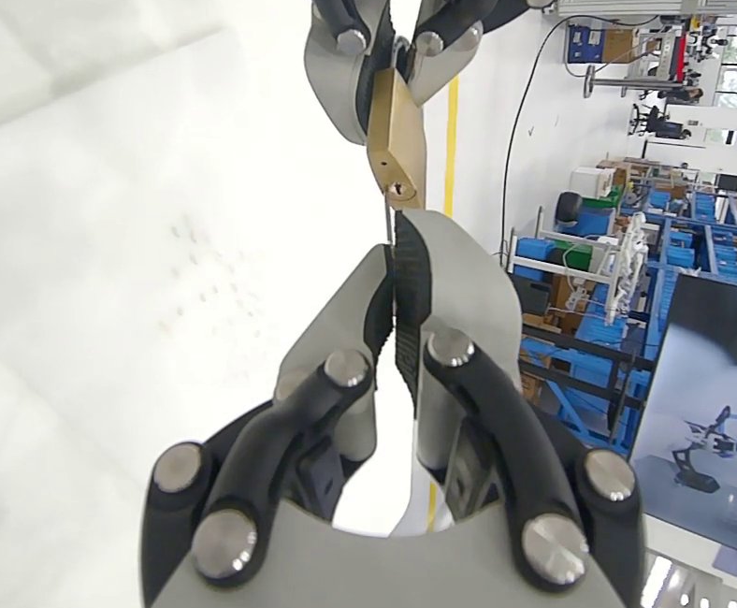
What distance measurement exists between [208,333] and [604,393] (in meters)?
2.552

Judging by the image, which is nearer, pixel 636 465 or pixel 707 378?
pixel 707 378

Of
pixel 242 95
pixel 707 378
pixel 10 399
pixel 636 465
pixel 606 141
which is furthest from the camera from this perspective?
pixel 606 141

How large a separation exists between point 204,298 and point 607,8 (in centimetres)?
302.2

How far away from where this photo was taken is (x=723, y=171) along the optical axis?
231.29 inches

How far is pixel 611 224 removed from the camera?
4.052 m

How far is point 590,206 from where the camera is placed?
421.8 cm

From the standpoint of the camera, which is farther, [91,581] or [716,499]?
[716,499]

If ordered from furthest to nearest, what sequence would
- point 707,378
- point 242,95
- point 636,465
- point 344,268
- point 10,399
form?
point 636,465
point 707,378
point 344,268
point 242,95
point 10,399

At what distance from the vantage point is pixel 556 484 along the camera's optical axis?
71 millimetres

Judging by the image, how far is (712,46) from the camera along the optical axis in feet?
17.646

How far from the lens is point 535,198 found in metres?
3.416

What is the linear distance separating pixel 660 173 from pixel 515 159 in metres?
4.738

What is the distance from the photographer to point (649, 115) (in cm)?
610.7

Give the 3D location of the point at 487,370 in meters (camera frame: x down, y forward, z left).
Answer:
(0.013, 0.089, -0.024)

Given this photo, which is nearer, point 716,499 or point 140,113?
point 140,113

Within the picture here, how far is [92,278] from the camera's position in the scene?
0.798ft

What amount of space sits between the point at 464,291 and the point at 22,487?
0.279 meters

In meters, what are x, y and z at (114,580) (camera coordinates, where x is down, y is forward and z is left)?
(0.194, 0.325, 0.177)

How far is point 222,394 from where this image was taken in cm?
35.1

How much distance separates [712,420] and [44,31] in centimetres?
268.4

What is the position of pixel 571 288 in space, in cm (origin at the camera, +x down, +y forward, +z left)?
(-10.8, 305.9, -143.6)

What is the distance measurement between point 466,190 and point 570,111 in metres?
2.159
